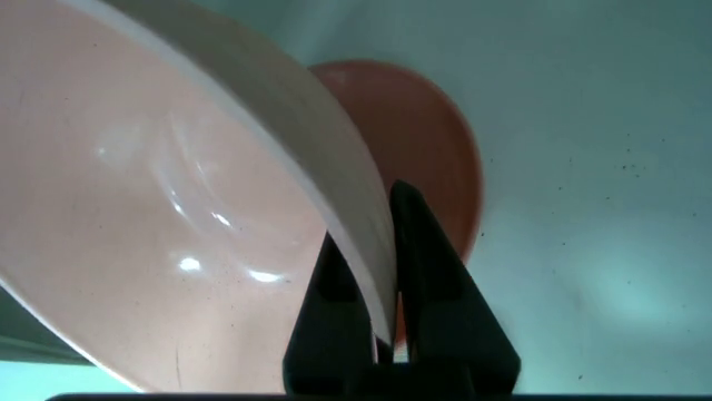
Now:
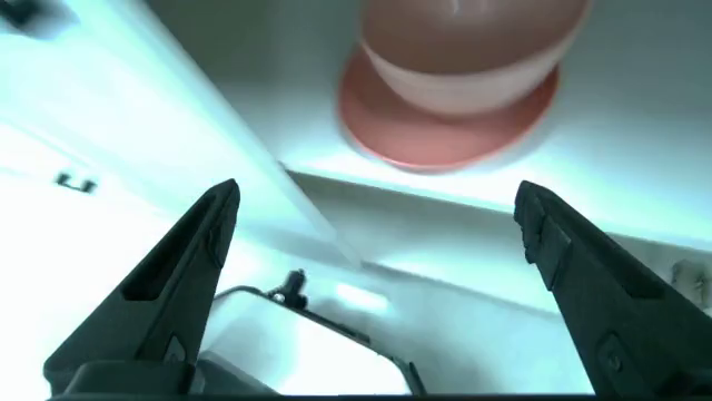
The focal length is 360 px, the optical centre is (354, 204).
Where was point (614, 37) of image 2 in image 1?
[571, 79]
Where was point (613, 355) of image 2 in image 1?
on the gripper
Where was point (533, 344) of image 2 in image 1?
out of view
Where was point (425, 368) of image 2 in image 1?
out of view
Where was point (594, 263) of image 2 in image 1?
on the gripper
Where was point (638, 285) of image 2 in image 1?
on the gripper
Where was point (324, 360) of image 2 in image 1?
out of view
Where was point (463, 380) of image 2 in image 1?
out of view
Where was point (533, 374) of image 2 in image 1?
out of view
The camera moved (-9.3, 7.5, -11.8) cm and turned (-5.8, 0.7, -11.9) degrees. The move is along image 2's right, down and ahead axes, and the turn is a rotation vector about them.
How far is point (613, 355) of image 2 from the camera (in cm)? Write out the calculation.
In image 1: it moves with the camera, so can't triangulate
Depth by eye: about 7.7 cm
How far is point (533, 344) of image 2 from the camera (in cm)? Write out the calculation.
In image 1: out of view, so can't triangulate
Depth by eye: about 53.8 cm
